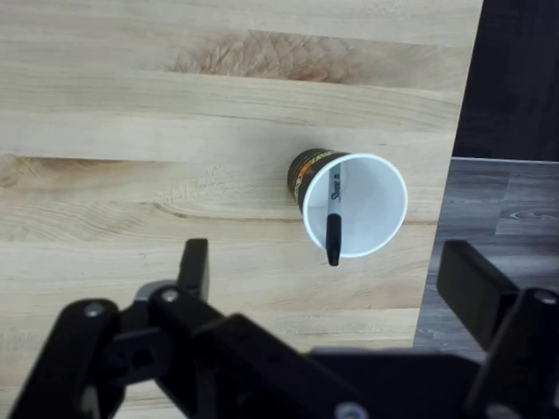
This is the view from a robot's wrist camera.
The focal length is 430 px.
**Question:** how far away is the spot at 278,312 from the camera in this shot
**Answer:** Roughly 493 millimeters from the viewpoint.

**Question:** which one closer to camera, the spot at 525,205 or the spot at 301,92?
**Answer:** The nearer one is the spot at 301,92.

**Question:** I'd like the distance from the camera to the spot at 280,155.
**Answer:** 438 millimeters, roughly.

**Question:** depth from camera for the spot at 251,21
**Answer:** 394 millimeters.

